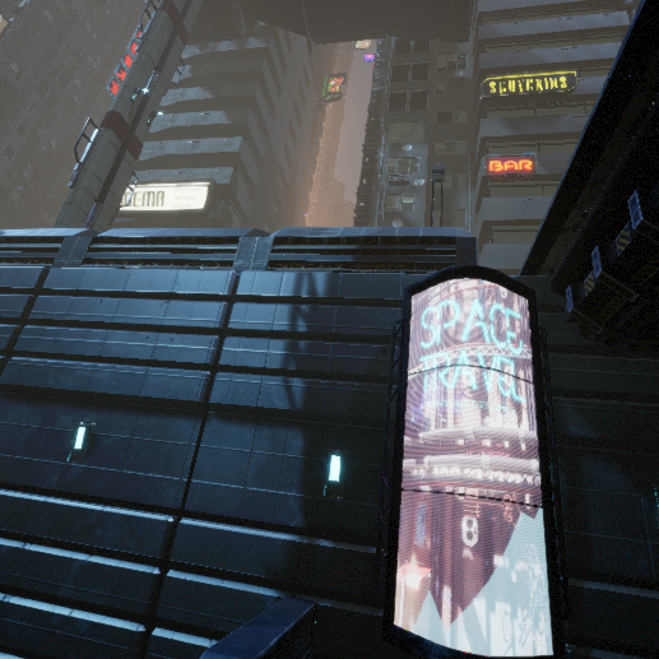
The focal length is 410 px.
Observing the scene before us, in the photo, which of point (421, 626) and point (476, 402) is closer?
point (421, 626)

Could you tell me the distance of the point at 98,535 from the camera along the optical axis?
28.2ft

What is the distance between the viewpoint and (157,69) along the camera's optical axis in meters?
21.9

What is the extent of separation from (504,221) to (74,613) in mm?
22334

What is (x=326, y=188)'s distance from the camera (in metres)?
72.1

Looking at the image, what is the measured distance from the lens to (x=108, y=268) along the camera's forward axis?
461 inches

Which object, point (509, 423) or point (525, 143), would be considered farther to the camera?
point (525, 143)

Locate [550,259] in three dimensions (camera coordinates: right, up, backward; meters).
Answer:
(4.86, 1.54, -8.93)

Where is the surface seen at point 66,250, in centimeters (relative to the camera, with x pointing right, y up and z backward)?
(-821, 247, -1282)

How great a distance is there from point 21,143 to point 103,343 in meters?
45.2

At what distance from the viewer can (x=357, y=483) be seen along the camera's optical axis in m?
8.30

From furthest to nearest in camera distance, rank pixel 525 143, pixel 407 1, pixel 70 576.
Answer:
pixel 407 1 → pixel 525 143 → pixel 70 576

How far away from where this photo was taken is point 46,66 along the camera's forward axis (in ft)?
146

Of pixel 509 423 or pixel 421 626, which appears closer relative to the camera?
pixel 421 626

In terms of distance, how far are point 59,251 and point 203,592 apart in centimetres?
1085

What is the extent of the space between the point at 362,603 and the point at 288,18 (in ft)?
120

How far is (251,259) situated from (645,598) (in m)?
10.8

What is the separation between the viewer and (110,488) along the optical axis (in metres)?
9.18

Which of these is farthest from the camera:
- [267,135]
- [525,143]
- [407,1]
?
[267,135]

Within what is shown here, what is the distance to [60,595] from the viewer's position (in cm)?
824

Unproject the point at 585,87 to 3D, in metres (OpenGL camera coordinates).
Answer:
(15.09, 14.25, -23.83)

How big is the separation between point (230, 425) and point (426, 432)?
4350 millimetres

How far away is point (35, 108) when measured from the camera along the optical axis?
43432mm
